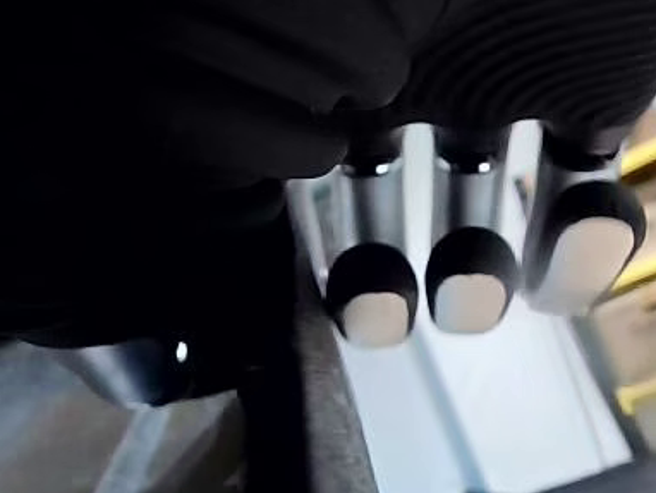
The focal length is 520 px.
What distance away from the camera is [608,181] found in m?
0.102

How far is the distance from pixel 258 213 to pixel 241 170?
1.1 cm

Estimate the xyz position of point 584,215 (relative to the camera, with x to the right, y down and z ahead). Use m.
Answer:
(0.050, -0.006, 0.099)

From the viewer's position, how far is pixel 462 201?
4.54 inches

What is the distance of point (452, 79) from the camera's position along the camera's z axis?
3.42 inches

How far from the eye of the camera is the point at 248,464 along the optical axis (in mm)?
86

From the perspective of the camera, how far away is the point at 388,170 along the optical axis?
0.375ft

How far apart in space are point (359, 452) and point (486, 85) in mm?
64

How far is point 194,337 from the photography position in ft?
0.302

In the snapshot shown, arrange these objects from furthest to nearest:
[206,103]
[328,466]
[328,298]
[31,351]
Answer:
[31,351], [328,298], [328,466], [206,103]

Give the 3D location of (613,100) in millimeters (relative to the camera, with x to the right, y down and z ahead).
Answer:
(48, -24, 87)

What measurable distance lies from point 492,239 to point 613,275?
0.027m

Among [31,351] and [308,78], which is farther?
[31,351]

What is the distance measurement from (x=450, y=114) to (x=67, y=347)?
73 millimetres

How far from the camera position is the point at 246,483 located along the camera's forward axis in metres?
0.084

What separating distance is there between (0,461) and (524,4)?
0.165 metres

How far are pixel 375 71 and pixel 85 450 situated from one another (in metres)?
0.123

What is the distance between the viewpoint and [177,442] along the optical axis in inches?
4.16

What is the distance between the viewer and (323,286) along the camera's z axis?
11.6cm

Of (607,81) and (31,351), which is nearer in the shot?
(607,81)

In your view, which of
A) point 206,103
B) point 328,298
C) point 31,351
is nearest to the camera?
point 206,103

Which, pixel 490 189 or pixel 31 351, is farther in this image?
pixel 31 351

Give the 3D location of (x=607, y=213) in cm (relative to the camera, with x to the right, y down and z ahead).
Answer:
(5.5, -0.7, 9.8)
